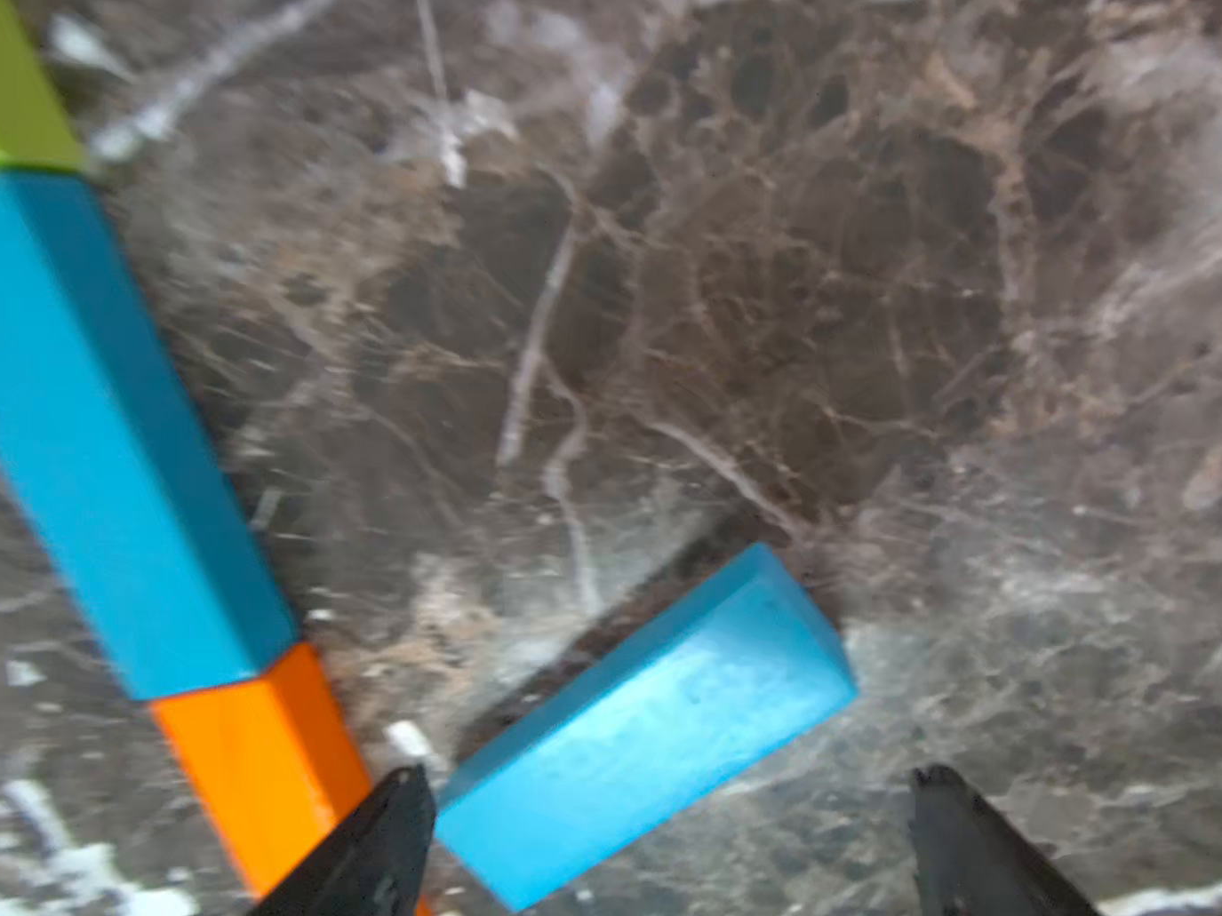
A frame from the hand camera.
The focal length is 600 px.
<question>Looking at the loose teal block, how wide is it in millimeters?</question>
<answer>31 millimetres</answer>
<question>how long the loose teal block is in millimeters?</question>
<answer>90 millimetres</answer>
